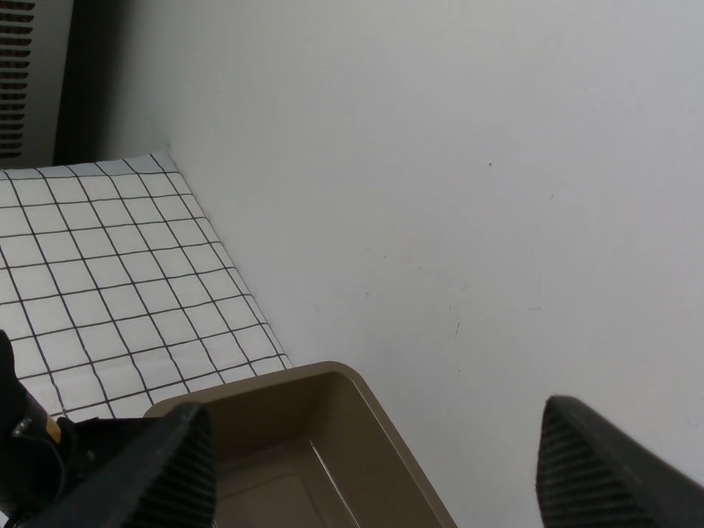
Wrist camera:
Between pixel x=39, y=386 and pixel x=188, y=351, the nearer to the camera turns out to be pixel x=39, y=386.
Between pixel x=603, y=493 and pixel x=102, y=386, the one more in the foreground is pixel x=603, y=493.
Pixel x=265, y=463 lies at roughly 66.5 centimetres from the camera.
From the lens, pixel x=27, y=342 is about 66.3 centimetres away.
